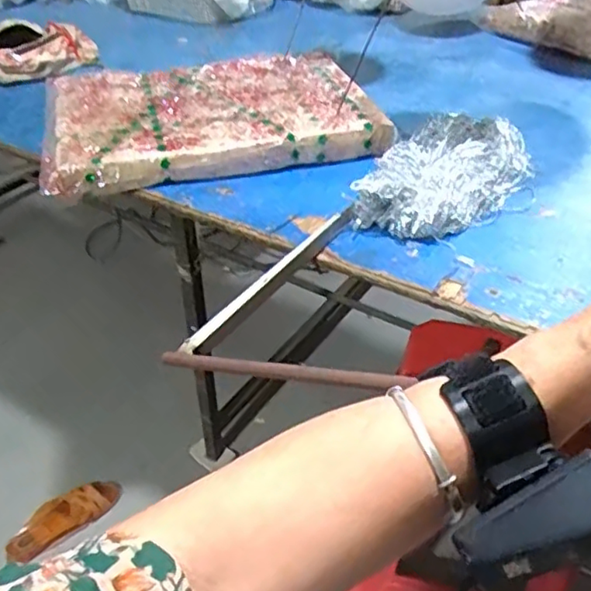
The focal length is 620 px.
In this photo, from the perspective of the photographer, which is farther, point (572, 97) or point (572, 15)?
point (572, 15)

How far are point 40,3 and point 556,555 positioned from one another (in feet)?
6.814

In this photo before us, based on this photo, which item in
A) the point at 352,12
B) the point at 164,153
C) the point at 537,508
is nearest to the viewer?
the point at 537,508

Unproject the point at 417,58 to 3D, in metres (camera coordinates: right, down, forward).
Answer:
(0.264, -0.513, 1.342)

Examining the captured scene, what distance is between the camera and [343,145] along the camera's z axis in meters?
0.962

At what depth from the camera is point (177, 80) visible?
3.578ft

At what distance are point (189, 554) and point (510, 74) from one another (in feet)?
4.228

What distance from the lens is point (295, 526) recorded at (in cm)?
24.8

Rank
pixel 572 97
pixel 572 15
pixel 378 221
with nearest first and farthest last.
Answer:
pixel 378 221 < pixel 572 97 < pixel 572 15

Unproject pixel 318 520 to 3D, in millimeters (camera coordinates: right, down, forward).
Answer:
(9, 91, 250)

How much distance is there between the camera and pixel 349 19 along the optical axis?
1650mm

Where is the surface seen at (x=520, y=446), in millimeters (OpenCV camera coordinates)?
(97, 65, 268)

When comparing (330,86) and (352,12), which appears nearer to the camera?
(330,86)

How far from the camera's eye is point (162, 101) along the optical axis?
3.382 feet

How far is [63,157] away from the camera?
2.834 feet

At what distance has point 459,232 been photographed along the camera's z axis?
79.3 centimetres

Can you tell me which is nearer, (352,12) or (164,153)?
(164,153)

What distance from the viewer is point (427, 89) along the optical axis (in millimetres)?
1216

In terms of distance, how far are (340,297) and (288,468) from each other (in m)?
1.452

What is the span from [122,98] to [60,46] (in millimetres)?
416

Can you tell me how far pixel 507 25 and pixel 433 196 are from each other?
2.839 ft

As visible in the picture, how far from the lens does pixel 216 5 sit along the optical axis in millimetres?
1542

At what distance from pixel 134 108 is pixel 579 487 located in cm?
93.1
